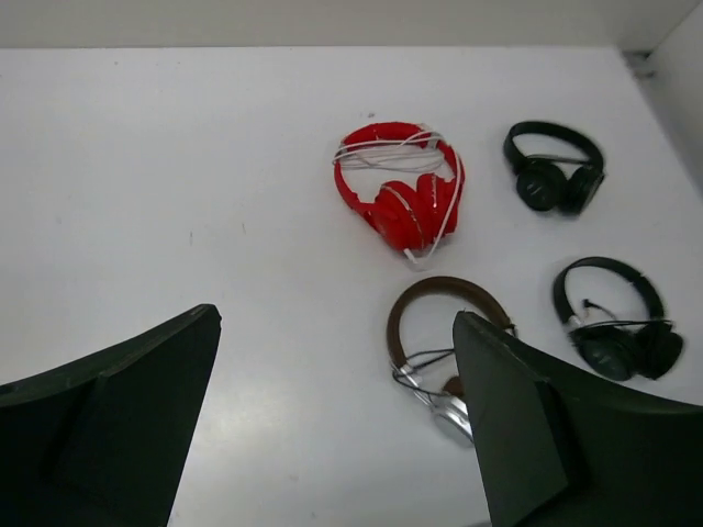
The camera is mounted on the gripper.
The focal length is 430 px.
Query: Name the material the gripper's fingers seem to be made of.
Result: Dark plastic or rubber
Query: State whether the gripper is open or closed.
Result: Open
Query: What distance separates the headphones @ 439,286 from the camera? (in millimeters) No need to be exact. Use a full sentence.
Result: The estimated depth of the headphones @ 439,286 from the camera is 546 millimetres.
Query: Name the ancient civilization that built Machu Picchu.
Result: The Inca
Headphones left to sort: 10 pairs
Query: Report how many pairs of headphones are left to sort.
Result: 10 pairs
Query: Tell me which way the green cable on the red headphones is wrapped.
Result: The cable is white, not green; it's looped across the headband.
Query: What's the 3D distance pixel 339,115 to the headphones @ 439,286? (in millimeters) No need to be exact. Use a full sentence.
Result: Between pixel 339,115 and the headphones @ 439,286, the distance is 295 millimetres.
Query: Which is nearer to us in this shot, pixel 433,179 or pixel 629,253? Use a full sentence.
Result: Looking at pixel 433,179 and pixel 629,253, what sits nearer the lens is pixel 433,179.
